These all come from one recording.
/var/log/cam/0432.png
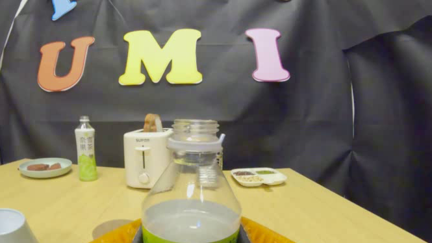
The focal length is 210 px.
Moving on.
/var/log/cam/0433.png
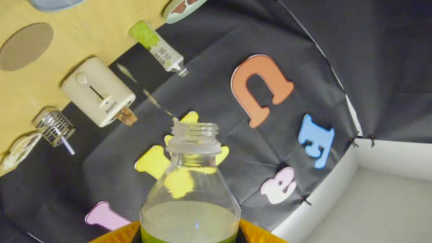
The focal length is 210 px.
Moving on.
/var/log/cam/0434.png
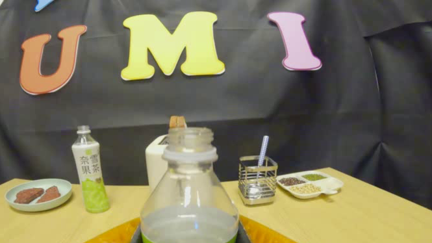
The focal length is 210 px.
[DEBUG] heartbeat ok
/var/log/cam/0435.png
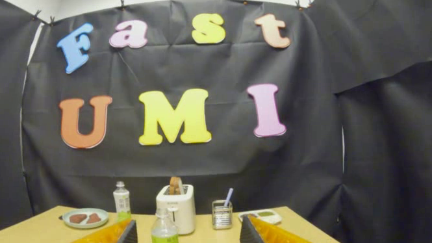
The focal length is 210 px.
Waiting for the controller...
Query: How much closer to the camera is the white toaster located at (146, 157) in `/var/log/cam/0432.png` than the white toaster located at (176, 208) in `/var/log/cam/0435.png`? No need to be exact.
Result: 5 inches
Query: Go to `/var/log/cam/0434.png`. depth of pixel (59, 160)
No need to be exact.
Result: About 22 inches
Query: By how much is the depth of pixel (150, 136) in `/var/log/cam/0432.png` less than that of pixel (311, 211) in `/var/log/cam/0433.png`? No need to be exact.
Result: 32 inches
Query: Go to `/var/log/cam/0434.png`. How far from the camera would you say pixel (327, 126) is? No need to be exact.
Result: About 28 inches
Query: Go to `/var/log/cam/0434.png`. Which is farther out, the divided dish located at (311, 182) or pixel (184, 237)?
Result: The divided dish located at (311, 182)
